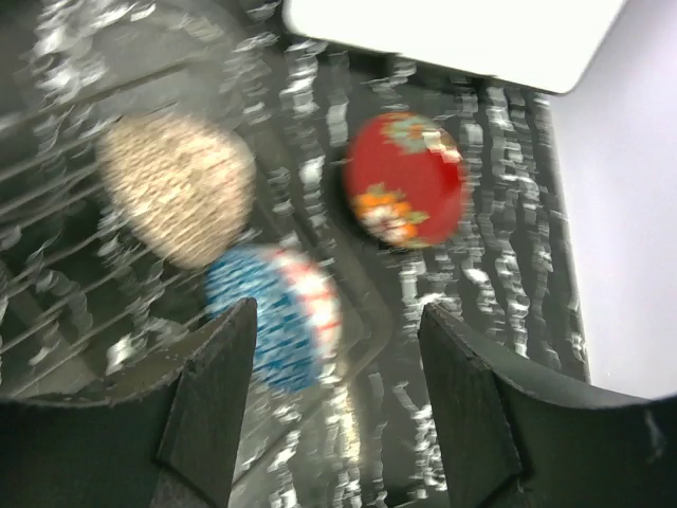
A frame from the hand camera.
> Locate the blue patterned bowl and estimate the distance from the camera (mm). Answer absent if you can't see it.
(x=274, y=311), 290 mm
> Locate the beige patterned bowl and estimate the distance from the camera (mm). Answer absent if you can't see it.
(x=175, y=201), 314 mm
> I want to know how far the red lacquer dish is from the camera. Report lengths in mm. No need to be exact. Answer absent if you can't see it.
It's roughly 482 mm from the lens.
